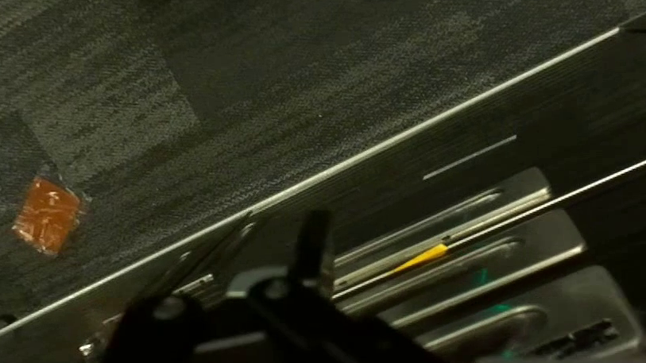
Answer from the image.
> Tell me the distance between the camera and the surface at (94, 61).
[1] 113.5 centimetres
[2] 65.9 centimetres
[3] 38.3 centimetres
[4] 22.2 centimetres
1
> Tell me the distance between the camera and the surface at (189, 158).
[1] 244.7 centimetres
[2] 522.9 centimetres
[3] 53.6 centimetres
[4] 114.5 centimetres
4
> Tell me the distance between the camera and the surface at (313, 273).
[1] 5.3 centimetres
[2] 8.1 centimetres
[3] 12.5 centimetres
3
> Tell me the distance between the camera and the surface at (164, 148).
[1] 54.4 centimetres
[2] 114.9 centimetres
2
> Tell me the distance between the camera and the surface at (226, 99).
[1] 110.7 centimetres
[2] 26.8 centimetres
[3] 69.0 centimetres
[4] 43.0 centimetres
1
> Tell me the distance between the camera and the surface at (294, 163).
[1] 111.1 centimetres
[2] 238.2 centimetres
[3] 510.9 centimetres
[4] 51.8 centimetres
1
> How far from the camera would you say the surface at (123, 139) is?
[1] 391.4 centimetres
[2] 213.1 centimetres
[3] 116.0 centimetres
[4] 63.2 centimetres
3
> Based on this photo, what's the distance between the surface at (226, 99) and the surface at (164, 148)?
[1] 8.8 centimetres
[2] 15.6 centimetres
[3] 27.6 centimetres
2
